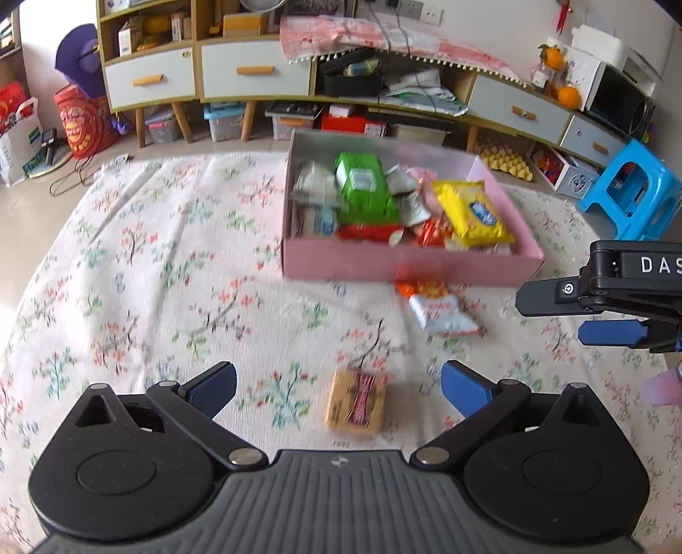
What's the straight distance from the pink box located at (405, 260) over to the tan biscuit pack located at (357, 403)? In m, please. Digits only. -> 0.122
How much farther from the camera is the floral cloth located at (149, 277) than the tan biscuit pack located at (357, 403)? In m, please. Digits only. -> 0.062
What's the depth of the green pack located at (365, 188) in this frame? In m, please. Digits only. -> 0.279
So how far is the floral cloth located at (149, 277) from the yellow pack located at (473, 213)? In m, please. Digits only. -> 0.306
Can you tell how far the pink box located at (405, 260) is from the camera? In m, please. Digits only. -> 0.251
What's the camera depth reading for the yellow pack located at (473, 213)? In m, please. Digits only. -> 0.280
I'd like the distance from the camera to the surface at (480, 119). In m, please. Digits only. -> 0.950
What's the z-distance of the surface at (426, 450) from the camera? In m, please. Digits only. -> 0.062
